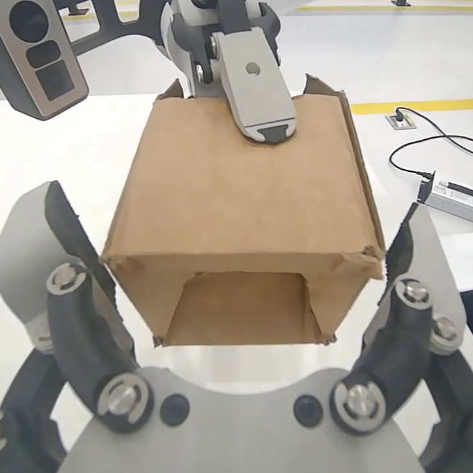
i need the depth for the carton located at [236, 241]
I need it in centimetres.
about 9.2 centimetres
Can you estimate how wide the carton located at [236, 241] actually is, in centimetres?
about 8.3 centimetres
